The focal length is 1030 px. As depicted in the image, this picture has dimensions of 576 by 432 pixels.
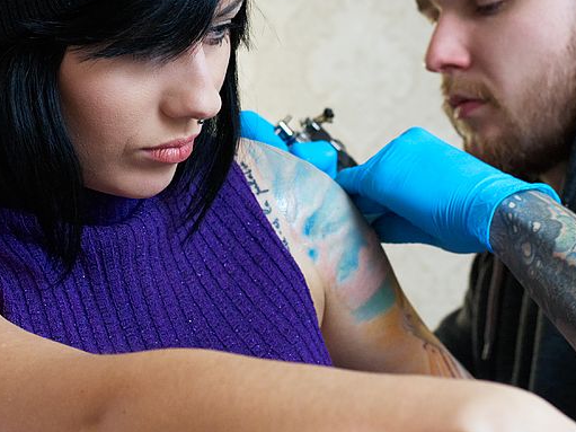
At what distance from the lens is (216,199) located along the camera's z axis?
1156mm

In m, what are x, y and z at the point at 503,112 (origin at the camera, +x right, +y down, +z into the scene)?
(0.36, -0.17, 1.68)

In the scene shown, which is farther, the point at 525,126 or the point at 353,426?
the point at 525,126

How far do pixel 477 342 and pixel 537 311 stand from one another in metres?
0.16

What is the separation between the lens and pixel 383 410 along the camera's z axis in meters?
0.49

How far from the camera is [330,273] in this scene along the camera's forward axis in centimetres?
120

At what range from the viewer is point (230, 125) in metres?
1.11

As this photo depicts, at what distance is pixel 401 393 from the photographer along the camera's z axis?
49cm

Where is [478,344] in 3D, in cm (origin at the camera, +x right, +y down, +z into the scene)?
(33, 22, 179)

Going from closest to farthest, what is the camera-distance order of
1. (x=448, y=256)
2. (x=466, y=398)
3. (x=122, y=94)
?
(x=466, y=398) → (x=122, y=94) → (x=448, y=256)

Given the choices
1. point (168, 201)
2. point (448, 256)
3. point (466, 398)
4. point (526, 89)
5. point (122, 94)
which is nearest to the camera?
point (466, 398)

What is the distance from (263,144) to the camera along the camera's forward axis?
125cm

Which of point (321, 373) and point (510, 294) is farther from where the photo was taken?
point (510, 294)

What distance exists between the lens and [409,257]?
2531mm

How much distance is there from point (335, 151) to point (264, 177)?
22cm

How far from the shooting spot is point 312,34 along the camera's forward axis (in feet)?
8.09

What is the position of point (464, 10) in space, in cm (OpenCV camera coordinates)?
(30, -34, 169)

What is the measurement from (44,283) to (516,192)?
59 cm

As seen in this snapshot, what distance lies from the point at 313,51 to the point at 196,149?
4.60 ft

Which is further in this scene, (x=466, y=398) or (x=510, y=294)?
(x=510, y=294)

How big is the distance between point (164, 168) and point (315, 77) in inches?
60.8

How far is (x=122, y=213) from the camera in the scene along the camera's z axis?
105cm

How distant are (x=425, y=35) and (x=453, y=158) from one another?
118 centimetres
